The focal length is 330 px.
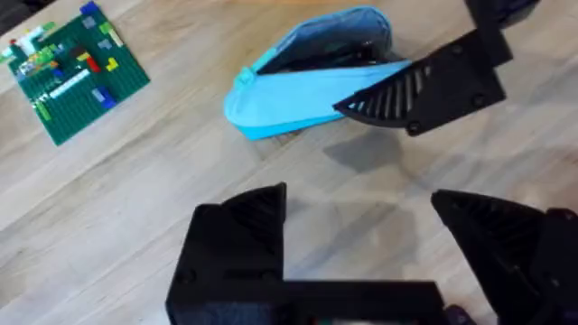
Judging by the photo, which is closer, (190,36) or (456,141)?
(456,141)

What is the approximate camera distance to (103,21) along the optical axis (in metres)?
0.498

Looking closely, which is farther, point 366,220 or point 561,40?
point 561,40

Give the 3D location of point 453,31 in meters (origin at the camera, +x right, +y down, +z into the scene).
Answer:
(0.237, -0.192, 0.467)

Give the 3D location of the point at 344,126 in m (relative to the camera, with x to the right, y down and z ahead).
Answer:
(0.080, -0.054, 0.452)

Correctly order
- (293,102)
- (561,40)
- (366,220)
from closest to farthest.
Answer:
1. (293,102)
2. (366,220)
3. (561,40)

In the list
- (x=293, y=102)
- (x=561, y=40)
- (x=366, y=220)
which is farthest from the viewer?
(x=561, y=40)

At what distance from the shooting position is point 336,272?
1.378ft

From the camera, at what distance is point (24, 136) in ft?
1.569

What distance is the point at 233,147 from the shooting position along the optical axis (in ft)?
1.496

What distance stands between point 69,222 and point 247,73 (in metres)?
0.326

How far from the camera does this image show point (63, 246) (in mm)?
446

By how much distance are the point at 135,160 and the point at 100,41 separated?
0.193 m

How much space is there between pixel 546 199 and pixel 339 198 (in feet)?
0.864

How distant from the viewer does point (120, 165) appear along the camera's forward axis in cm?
46.1

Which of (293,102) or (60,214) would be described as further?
(60,214)

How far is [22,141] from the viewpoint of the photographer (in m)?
0.477

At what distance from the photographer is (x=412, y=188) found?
43.2cm

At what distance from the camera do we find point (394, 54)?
1.526 ft

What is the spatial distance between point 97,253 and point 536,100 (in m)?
0.625

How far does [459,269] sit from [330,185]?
19.0 centimetres

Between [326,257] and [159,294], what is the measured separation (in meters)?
0.222

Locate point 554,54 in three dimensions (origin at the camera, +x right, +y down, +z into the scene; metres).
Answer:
(0.368, -0.153, 0.453)
